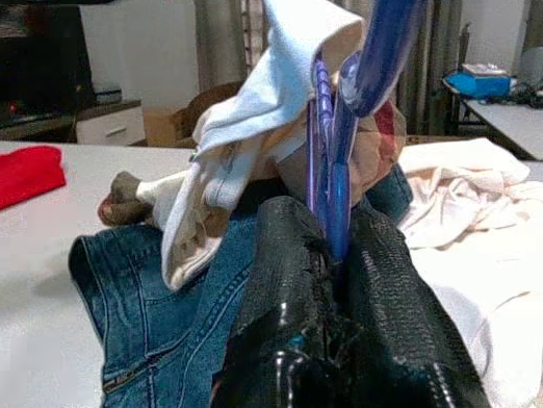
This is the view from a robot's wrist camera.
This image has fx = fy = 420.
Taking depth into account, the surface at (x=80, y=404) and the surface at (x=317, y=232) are 25.5cm apart.
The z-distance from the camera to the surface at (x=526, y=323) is 23.6cm.
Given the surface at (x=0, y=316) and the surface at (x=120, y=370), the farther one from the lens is the surface at (x=0, y=316).
